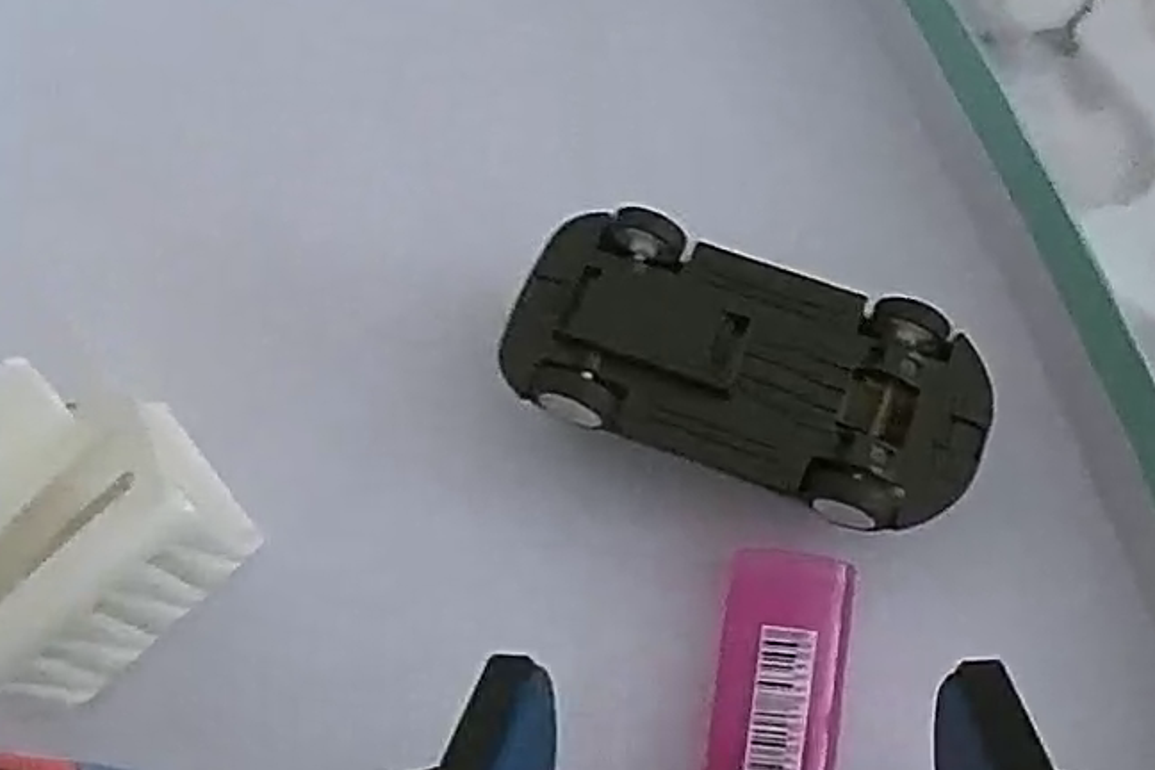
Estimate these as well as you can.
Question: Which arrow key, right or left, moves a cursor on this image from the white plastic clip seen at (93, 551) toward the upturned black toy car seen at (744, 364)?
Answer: right

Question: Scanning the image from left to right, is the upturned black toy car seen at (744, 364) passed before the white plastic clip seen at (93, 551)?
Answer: no

